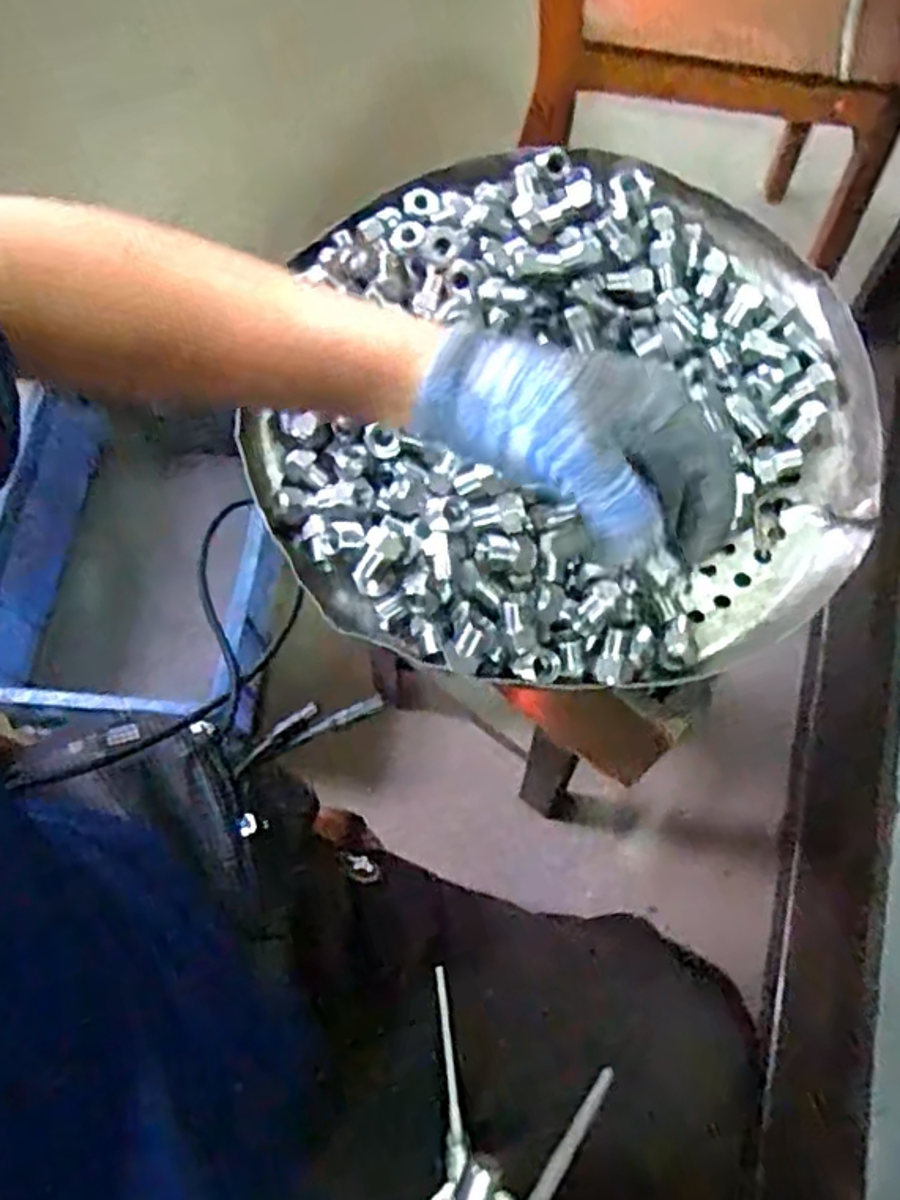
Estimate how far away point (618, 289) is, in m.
0.51
